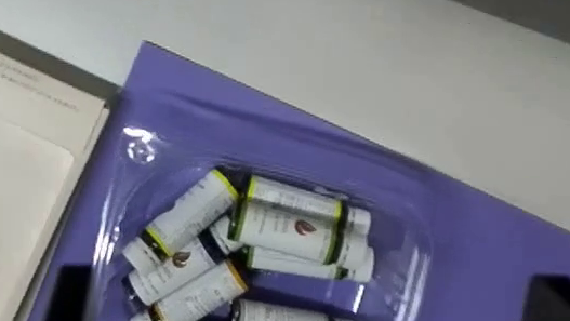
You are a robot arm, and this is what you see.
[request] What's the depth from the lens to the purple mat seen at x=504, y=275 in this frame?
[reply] Roughly 52.6 cm.
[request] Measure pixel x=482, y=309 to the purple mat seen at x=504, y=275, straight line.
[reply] Roughly 2.6 cm.
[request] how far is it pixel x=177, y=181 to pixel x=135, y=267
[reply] Roughly 6.3 cm.
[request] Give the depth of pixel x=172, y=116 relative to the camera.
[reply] Roughly 48.6 cm.
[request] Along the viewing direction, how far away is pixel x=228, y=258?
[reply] Roughly 48.4 cm.
